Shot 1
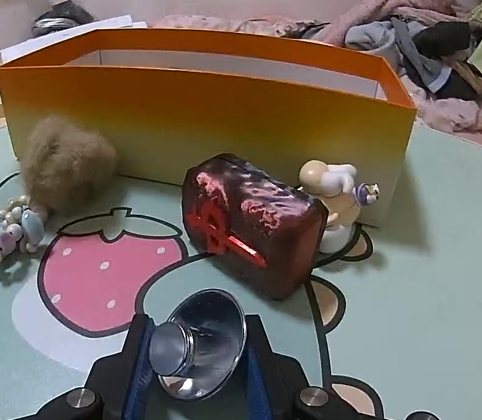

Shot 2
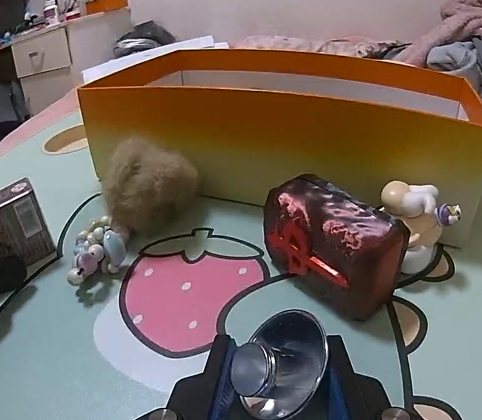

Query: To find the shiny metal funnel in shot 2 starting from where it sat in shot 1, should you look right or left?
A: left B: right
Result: B: right
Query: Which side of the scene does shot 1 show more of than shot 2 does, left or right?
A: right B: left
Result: A: right
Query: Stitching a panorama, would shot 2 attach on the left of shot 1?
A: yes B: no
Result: A: yes
